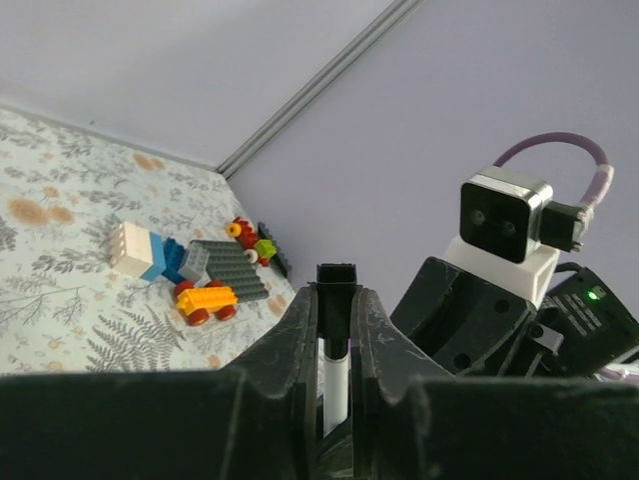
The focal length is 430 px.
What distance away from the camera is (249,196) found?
1061 millimetres

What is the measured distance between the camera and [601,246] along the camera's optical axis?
2.449ft

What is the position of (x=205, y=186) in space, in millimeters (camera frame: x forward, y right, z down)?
(921, -239, -112)

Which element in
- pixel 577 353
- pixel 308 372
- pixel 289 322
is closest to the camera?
pixel 308 372

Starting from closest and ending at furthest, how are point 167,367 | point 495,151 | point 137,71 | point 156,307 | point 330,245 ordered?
point 167,367 < point 156,307 < point 137,71 < point 495,151 < point 330,245

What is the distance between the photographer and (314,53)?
90.7 cm

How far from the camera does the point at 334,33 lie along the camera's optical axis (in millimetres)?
889

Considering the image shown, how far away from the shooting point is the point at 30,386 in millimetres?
35

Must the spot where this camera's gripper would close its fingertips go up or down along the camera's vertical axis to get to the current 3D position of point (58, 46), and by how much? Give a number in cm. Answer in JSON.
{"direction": "up", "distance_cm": 28.0}

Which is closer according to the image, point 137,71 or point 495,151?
point 137,71

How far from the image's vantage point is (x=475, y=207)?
226mm

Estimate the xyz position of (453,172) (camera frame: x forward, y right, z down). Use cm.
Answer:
(86.6, 27.6, -13.8)

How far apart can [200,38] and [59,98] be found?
0.761 feet

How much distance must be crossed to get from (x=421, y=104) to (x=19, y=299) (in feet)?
2.52

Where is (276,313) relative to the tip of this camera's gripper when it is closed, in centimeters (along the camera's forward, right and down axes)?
(66.9, -8.8, 11.9)

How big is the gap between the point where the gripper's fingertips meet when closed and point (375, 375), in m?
0.08

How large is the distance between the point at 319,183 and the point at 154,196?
0.37 metres

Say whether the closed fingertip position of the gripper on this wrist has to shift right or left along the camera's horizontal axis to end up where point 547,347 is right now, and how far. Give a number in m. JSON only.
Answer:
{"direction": "right", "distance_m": 0.101}

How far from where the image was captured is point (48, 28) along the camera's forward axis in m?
0.57

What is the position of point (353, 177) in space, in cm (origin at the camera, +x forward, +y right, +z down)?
(95.4, 7.8, -13.8)

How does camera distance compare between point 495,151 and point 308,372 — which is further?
point 495,151

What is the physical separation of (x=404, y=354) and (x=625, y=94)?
0.90m

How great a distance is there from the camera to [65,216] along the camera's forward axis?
0.56 m

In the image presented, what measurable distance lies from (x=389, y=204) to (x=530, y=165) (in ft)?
0.94

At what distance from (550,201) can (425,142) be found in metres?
0.71

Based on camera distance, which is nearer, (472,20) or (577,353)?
(577,353)

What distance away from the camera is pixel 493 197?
0.22 m
